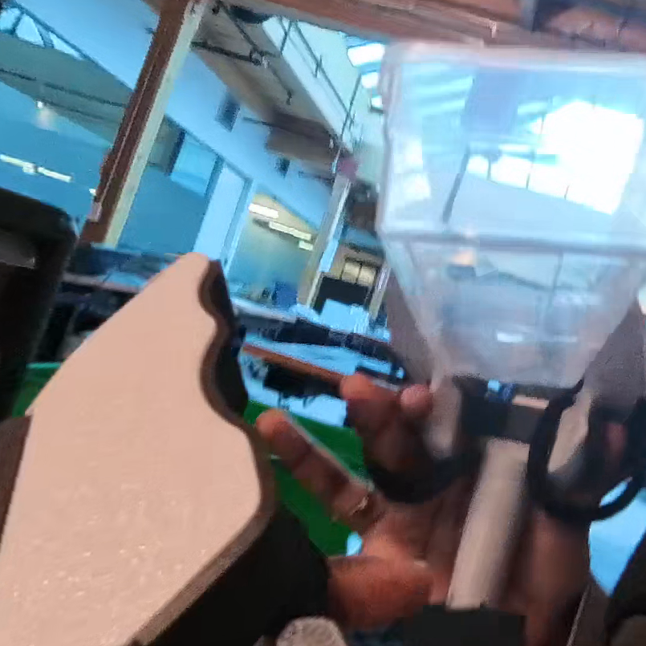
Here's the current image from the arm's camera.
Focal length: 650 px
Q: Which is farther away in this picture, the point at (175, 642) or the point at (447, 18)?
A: The point at (447, 18)
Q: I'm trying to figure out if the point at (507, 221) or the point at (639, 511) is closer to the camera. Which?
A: The point at (507, 221)
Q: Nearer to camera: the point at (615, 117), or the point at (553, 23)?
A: The point at (615, 117)
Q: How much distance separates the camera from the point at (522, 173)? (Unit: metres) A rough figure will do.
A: About 0.11 m
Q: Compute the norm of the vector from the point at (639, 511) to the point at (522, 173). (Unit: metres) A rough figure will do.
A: About 0.92 m
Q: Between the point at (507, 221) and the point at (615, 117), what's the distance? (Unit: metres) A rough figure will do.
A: About 0.03 m
